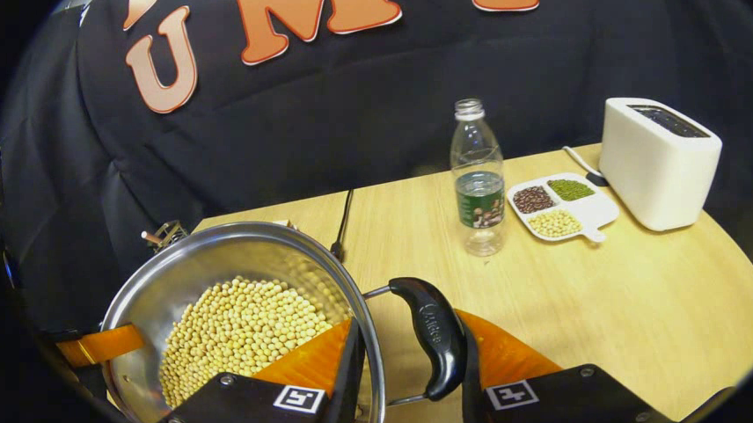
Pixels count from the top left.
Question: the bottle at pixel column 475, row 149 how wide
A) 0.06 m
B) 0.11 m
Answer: A

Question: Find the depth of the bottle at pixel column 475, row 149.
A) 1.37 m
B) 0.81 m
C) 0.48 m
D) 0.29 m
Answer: D

